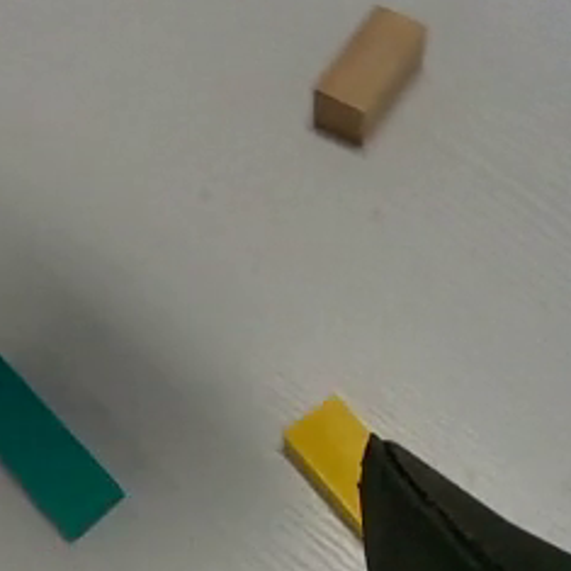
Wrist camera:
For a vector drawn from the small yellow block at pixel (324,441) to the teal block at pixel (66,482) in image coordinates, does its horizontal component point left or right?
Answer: left
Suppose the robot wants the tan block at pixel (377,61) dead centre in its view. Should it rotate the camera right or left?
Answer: right
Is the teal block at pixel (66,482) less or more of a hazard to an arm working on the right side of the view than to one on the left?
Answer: less
